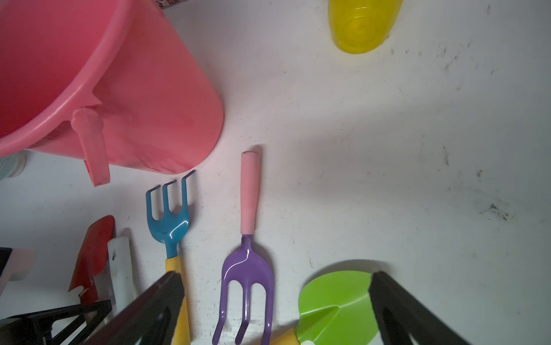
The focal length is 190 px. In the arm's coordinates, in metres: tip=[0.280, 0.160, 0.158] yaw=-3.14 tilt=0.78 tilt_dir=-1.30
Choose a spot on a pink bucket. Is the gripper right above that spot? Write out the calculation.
Pink bucket: pixel (108, 95)
Spot straight below the gripper: (308, 251)
Gap right in the image ≈ -0.129 m
Gap up in the image ≈ 0.112 m
Image right, in the arm's axes = (cos(yaw), sin(yaw)) = (cos(-3.14), sin(-3.14)) = (-1.000, -0.002)
Image up, in the arm's axes = (-sin(yaw), cos(yaw)) = (0.002, -1.000)
Move = gap right × image right + gap up × image up = -0.129 × (-1.000, -0.002) + 0.112 × (0.002, -1.000) = (0.129, -0.112) m
New position = tip + move = (0.280, 0.160) + (0.129, -0.112) = (0.409, 0.048) m
Distance to move = √(0.129² + (-0.112)²) = 0.171 m
Lined up (within 0.02 m)? 0.171 ≥ 0.02, so no
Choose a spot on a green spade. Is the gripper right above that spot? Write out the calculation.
Green spade: pixel (337, 320)
Spot straight below the gripper: (308, 251)
Gap right in the image ≈ 0.028 m
Gap up in the image ≈ -0.063 m
Image right, in the arm's axes = (cos(yaw), sin(yaw)) = (cos(-3.14), sin(-3.14)) = (-1.000, -0.002)
Image up, in the arm's axes = (-sin(yaw), cos(yaw)) = (0.002, -1.000)
Move = gap right × image right + gap up × image up = 0.028 × (-1.000, -0.002) + (-0.063) × (0.002, -1.000) = (-0.028, 0.063) m
New position = tip + move = (0.280, 0.160) + (-0.028, 0.063) = (0.252, 0.223) m
Distance to move = √((-0.028)² + 0.063²) = 0.069 m
Lined up (within 0.02 m)? 0.069 ≥ 0.02, so no
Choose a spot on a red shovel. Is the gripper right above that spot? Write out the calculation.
Red shovel: pixel (92, 256)
Spot straight below the gripper: (308, 251)
Gap right in the image ≈ -0.315 m
Gap up in the image ≈ -0.013 m
Image right, in the arm's axes = (cos(yaw), sin(yaw)) = (cos(-3.14), sin(-3.14)) = (-1.000, -0.002)
Image up, in the arm's axes = (-sin(yaw), cos(yaw)) = (0.002, -1.000)
Move = gap right × image right + gap up × image up = -0.315 × (-1.000, -0.002) + (-0.013) × (0.002, -1.000) = (0.315, 0.014) m
New position = tip + move = (0.280, 0.160) + (0.315, 0.014) = (0.595, 0.174) m
Distance to move = √(0.315² + 0.014²) = 0.315 m
Lined up (within 0.02 m)? 0.315 ≥ 0.02, so no
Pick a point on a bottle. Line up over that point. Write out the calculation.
Bottle: pixel (362, 20)
Spot straight below the gripper: (308, 251)
Gap right in the image ≈ 0.079 m
Gap up in the image ≈ 0.252 m
Image right, in the arm's axes = (cos(yaw), sin(yaw)) = (cos(-3.14), sin(-3.14)) = (-1.000, -0.002)
Image up, in the arm's axes = (-sin(yaw), cos(yaw)) = (0.002, -1.000)
Move = gap right × image right + gap up × image up = 0.079 × (-1.000, -0.002) + 0.252 × (0.002, -1.000) = (-0.078, -0.252) m
New position = tip + move = (0.280, 0.160) + (-0.078, -0.252) = (0.202, -0.092) m
Distance to move = √((-0.078)² + (-0.252)²) = 0.264 m
Already lined up (within 0.02 m)? 0.264 ≥ 0.02, so no
